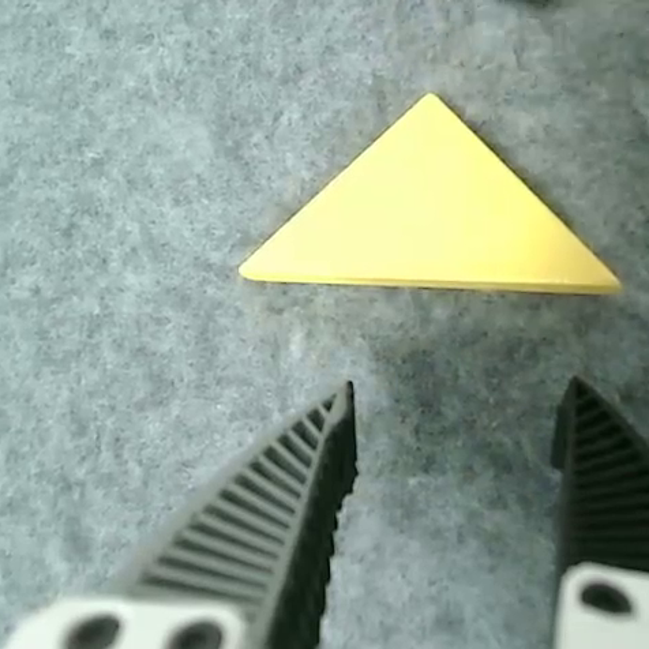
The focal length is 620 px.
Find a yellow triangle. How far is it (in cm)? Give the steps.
Pixel: (430, 205)
Opposite edges: (429, 287), (437, 95)
Span in the image = √((437 − 429)² + (287 − 95)²) = 192 px
True span ≈ 4.4 cm
Depth = focal length × true span / span in the image = 620 × 4.4 / 192 = 14.2 cm
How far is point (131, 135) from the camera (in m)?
0.17
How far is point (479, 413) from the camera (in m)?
0.13
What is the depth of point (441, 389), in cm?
13.5
